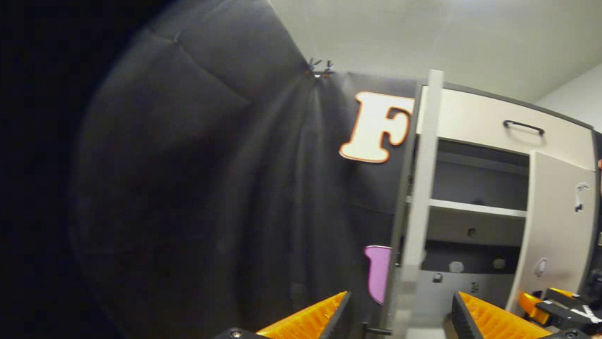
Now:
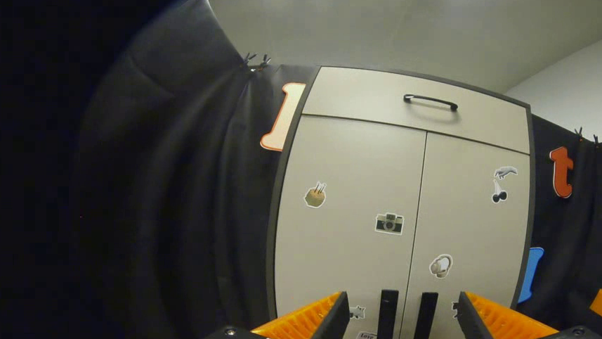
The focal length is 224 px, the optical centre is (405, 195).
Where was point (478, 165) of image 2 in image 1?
[563, 182]
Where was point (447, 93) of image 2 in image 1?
[534, 119]
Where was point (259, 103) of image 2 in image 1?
[330, 110]
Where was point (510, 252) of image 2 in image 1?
[580, 255]
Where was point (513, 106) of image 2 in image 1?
[582, 129]
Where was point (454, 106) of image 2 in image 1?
[541, 131]
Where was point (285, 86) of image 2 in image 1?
[358, 95]
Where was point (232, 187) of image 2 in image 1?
[310, 195]
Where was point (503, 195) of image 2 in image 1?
[580, 206]
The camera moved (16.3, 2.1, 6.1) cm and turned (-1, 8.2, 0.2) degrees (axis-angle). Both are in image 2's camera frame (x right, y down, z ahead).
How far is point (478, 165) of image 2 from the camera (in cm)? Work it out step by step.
Same point in image 1: (563, 182)
Lens distortion: too large to triangulate
Estimated depth ≈ 42.4 cm
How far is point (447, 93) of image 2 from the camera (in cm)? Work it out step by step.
Same point in image 1: (534, 119)
Lens distortion: too large to triangulate
Estimated depth ≈ 44.4 cm
